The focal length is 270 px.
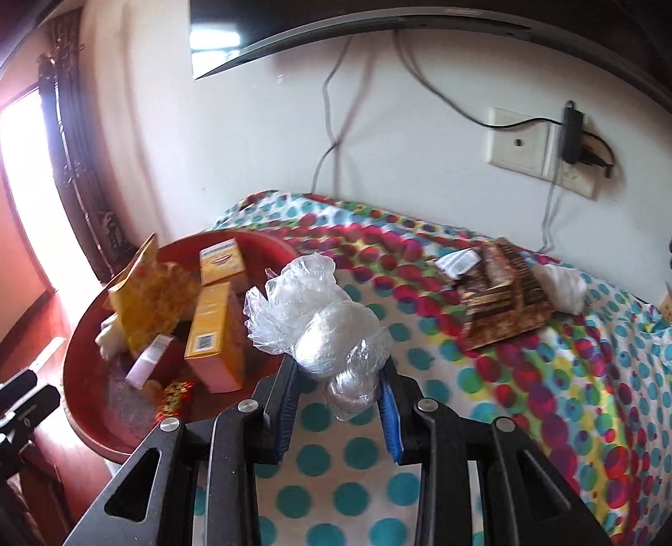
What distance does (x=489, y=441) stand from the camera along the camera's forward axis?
0.193ft

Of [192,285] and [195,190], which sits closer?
[192,285]

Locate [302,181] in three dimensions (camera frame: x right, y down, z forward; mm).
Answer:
(-68, -187, 519)

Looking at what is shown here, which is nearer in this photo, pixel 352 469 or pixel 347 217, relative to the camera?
pixel 352 469

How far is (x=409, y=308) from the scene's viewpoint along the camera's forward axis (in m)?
0.265

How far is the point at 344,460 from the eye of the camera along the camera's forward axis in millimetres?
150

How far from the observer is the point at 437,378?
19.6 centimetres

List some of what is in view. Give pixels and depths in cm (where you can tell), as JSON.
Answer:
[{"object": "crumpled clear plastic bag", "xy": [312, 314]}, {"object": "brown patterned packet", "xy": [502, 297], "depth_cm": 21.1}]

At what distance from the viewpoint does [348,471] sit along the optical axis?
0.143m

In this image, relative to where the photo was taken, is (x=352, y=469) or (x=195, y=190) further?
(x=195, y=190)

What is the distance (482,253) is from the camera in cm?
24.1

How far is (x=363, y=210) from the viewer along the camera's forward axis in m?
0.441

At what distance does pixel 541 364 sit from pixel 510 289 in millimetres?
82

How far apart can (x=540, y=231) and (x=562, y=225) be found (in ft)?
0.132

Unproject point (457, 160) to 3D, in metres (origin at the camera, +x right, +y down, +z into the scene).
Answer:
(0.180, -0.170, 0.341)

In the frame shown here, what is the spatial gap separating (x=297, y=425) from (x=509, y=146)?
408 mm

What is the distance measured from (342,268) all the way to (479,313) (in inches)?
6.61

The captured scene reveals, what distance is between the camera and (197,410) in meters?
0.182
